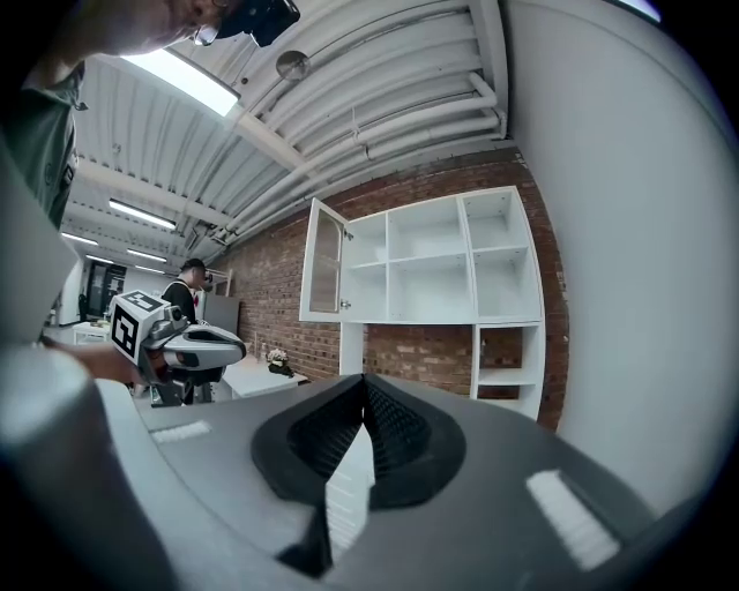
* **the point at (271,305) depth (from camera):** 193 cm
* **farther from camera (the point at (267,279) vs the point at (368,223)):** the point at (267,279)
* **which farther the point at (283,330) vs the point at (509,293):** the point at (283,330)
